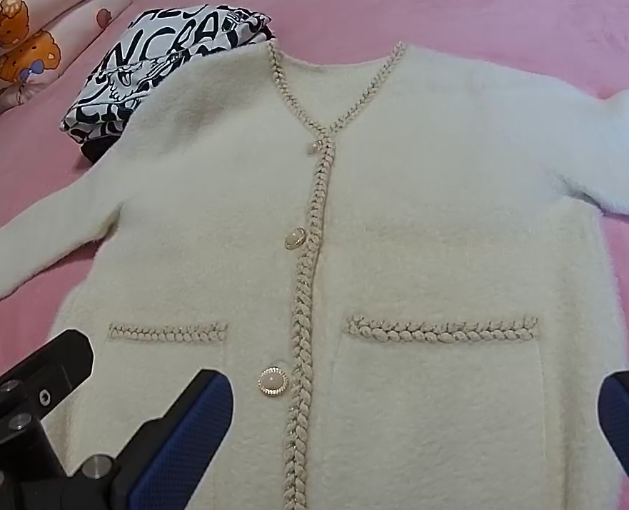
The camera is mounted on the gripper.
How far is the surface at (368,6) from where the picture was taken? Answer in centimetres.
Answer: approximately 69.7 centimetres
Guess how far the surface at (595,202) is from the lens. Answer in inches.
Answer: approximately 12.9 inches
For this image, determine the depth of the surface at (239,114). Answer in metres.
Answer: approximately 0.546 metres
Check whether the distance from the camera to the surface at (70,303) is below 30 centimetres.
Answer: no
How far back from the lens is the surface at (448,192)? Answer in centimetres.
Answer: approximately 38.0 centimetres
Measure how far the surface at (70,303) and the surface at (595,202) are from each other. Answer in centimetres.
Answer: approximately 54.1 centimetres
